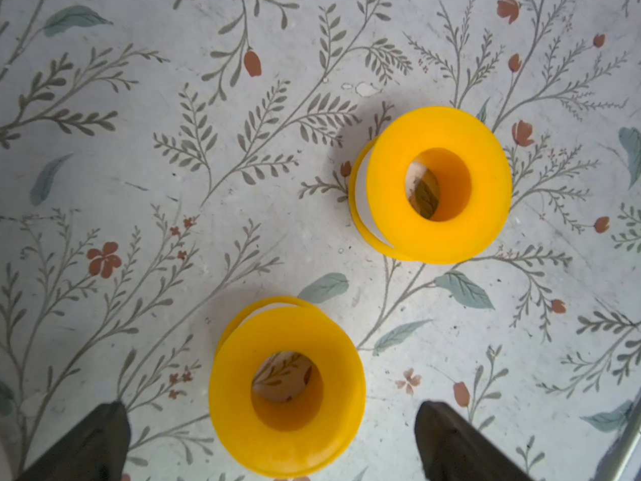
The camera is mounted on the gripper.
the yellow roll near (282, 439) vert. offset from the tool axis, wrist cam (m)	down: 0.03
